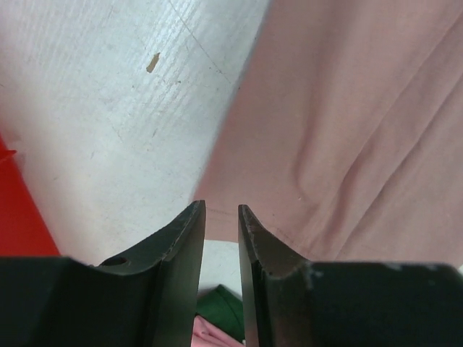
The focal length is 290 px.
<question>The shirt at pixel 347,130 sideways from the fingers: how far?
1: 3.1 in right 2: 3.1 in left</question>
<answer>1</answer>
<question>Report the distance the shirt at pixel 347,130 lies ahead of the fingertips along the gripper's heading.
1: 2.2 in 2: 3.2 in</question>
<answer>1</answer>
